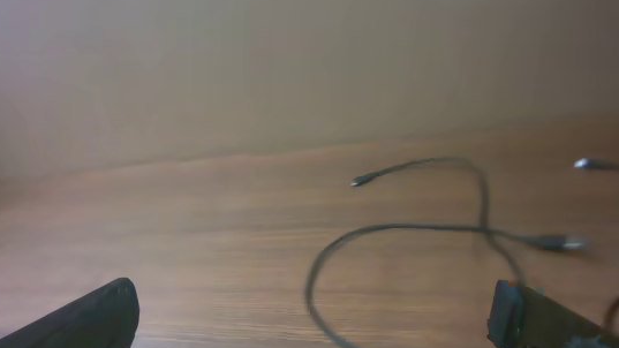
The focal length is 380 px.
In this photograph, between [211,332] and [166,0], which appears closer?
[211,332]

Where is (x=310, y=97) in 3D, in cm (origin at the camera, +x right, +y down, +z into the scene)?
(0.3, -13.0, 63.1)

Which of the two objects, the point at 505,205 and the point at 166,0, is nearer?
the point at 505,205

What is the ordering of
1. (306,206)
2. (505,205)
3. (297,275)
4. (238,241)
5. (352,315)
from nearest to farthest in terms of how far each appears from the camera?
(352,315)
(297,275)
(505,205)
(238,241)
(306,206)

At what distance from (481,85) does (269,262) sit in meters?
0.418

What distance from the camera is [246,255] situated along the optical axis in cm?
43.2

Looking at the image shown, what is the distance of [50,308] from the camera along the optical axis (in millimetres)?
418

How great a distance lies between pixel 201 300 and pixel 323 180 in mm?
244

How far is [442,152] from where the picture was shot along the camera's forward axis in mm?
551

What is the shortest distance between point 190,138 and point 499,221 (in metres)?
0.551

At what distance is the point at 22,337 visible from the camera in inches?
2.56

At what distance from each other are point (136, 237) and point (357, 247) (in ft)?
1.001

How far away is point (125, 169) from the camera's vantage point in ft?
2.467

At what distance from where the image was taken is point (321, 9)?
561 millimetres

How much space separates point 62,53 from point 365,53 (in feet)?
1.803

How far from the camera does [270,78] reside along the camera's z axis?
63.1 centimetres

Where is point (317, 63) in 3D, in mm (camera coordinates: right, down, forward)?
(14, -179, 602)

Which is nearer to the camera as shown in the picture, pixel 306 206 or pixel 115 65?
pixel 306 206

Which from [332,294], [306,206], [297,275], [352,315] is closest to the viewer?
[352,315]

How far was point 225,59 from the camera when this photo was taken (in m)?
0.629

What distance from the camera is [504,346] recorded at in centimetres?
9.2

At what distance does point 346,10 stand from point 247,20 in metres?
0.159

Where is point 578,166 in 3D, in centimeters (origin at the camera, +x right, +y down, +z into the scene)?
(33.3, -0.9, 45.0)
